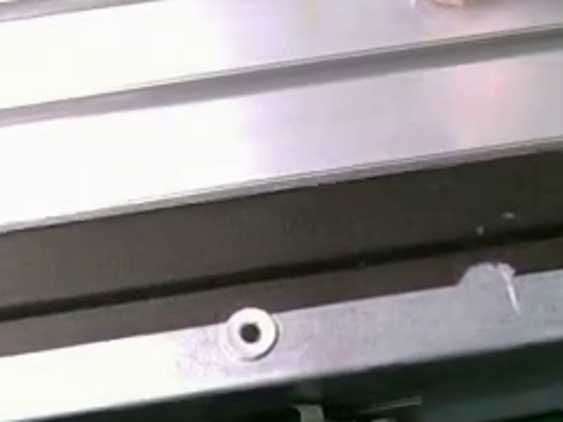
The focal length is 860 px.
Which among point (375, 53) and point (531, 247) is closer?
point (531, 247)

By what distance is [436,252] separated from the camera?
0.081m

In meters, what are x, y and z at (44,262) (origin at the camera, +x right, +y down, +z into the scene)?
(-0.022, 0.005, 0.086)

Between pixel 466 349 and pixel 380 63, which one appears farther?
pixel 380 63

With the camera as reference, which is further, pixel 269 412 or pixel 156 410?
pixel 269 412

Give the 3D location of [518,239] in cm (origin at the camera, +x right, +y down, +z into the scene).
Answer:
(2.3, 0.3, 8.1)

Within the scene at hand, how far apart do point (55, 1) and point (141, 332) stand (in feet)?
0.814

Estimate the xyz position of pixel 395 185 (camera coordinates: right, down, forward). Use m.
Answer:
(0.011, -0.002, 0.083)

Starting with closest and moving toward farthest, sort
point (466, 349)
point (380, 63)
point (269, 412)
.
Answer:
point (466, 349), point (269, 412), point (380, 63)

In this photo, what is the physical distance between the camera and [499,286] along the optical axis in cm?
7.9

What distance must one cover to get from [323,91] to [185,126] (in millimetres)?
45

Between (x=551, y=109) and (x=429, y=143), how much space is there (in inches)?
1.60

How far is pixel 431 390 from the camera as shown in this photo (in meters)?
0.187

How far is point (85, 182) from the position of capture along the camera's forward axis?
0.931ft

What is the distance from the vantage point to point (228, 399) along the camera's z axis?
0.275ft

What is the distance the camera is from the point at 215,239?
84 millimetres

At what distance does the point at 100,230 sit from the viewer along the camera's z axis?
0.282ft

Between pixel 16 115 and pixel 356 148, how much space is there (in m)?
0.110

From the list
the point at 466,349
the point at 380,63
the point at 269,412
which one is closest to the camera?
the point at 466,349

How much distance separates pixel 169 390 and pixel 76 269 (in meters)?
0.015

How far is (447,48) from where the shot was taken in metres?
0.283

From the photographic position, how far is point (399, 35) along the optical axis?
0.940 ft

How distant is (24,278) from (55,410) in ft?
0.042
